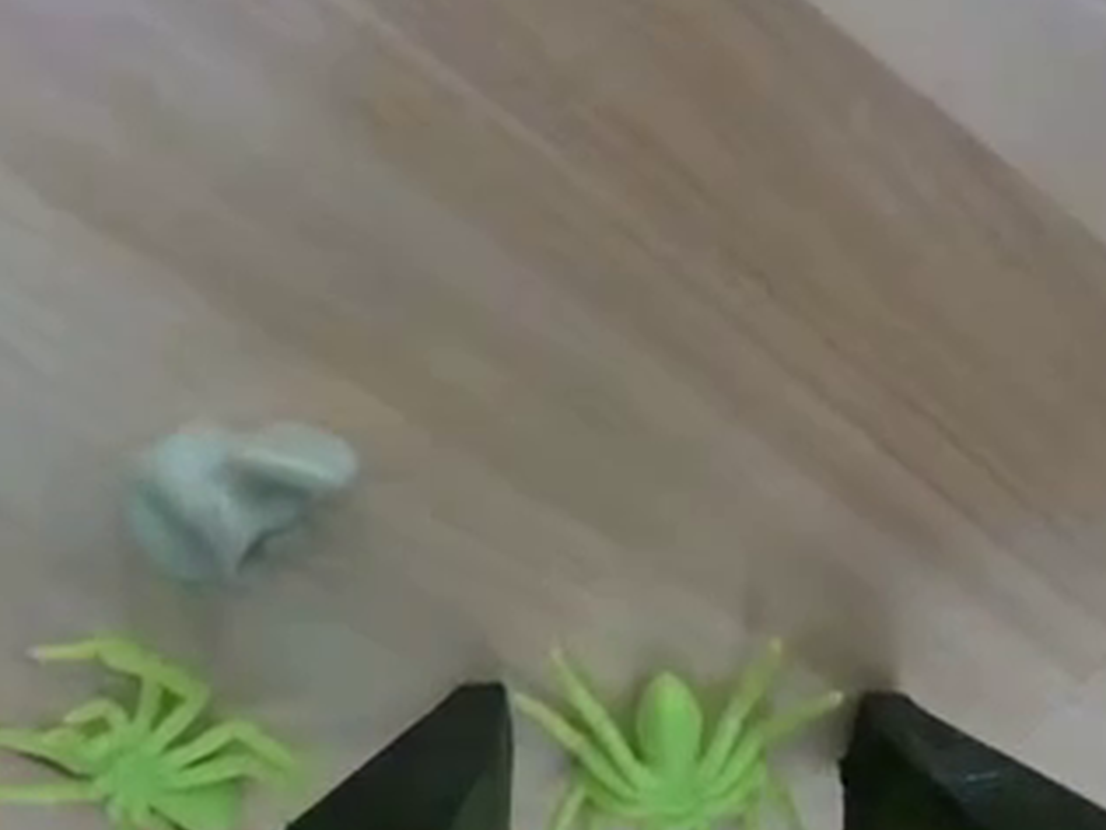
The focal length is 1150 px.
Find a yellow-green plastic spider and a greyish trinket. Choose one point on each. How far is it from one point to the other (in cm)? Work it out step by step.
Yellow-green plastic spider: at (670, 761), depth ≈ 10.8 cm
Greyish trinket: at (243, 499), depth ≈ 9.8 cm
Gap across the image ≈ 4.4 cm
Depth gap = 10.8 - 9.8 = 1.0 cm
Straight-line distance = sqrt(gap across the image^2 + depth gap^2) = sqrt(4.4^2 + 1.0^2) = 4.5 cm
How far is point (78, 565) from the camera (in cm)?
10.1
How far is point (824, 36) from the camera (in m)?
0.081
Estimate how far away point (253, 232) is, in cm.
8.8
